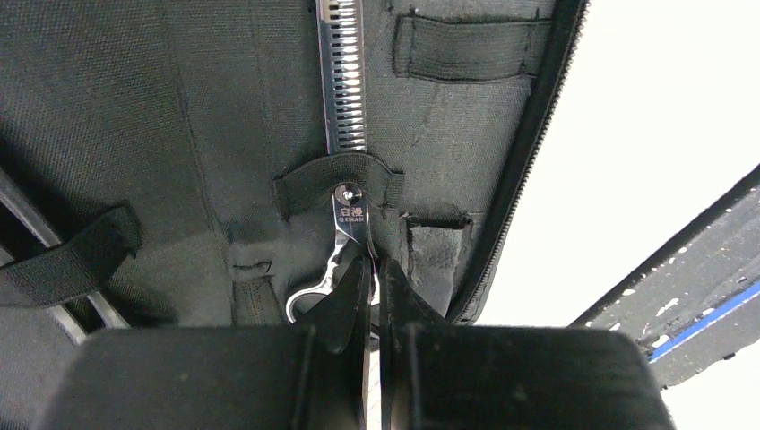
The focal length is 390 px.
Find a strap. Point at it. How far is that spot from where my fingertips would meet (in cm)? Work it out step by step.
Where the fingertips would meet: pixel (371, 263), depth ≈ 14.9 cm
Strap: pixel (62, 275), depth ≈ 11.4 cm
Ahead = object depth - fingertip depth = 11.4 - 14.9 = -3.5 cm
Right of the fingertips ≈ -9.2 cm
Down from the fingertips ≈ -0.1 cm
Distance = sqrt(ahead^2 + right^2 + down^2) = sqrt((-3.5)^2 + (-9.2)^2 + (-0.1)^2) = 9.8 cm
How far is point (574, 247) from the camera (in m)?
0.168
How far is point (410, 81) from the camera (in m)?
0.113
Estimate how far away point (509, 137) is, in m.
0.130
